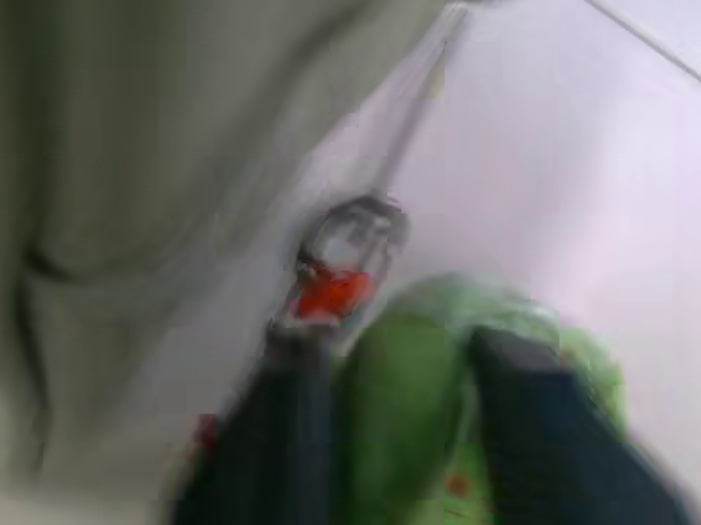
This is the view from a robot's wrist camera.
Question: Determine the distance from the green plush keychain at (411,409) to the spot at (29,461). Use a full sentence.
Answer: Taking depth into account, the green plush keychain at (411,409) and the spot at (29,461) are 2.2 in apart.

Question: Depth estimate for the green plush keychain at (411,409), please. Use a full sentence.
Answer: The z-distance from the camera to the green plush keychain at (411,409) is 3.3 in.

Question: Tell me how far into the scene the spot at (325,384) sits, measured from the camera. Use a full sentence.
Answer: Looking through the camera, the spot at (325,384) is about 3.1 in away.

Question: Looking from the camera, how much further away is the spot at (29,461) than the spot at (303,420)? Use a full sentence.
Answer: The distance from the camera to the spot at (29,461) minus the distance to the spot at (303,420) comes out to 1.1 in.

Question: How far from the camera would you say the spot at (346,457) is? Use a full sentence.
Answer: Along the camera's viewing axis, the spot at (346,457) is 3.2 in out.

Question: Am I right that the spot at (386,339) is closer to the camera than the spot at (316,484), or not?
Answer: nope

